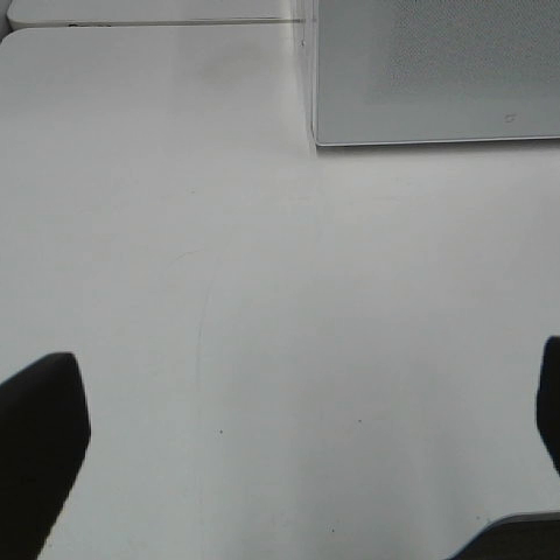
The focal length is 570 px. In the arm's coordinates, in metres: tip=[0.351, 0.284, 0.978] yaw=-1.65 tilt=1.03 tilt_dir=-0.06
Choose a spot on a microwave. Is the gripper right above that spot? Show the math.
Microwave: at (502, 70)
Where the gripper would land: below the picture
Gap right in the picture ≈ 0.160 m
Gap up in the picture ≈ 0.379 m
Picture right, in the arm's axes = (cos(yaw), sin(yaw)) = (cos(-1.65), sin(-1.65)) = (-0.079, -0.997)
Picture up, in the arm's axes = (-sin(yaw), cos(yaw)) = (0.997, -0.079)
Move = gap right × picture right + gap up × picture up = 0.160 × (-0.079, -0.997) + 0.379 × (0.997, -0.079) = (0.365, -0.189) m
New position = tip + move = (0.351, 0.284) + (0.365, -0.189) = (0.716, 0.095) m
Length of the move = √(0.365² + (-0.189)²) = 0.411 m
Lined up (within 0.02 m)? 0.411 ≥ 0.02, so no
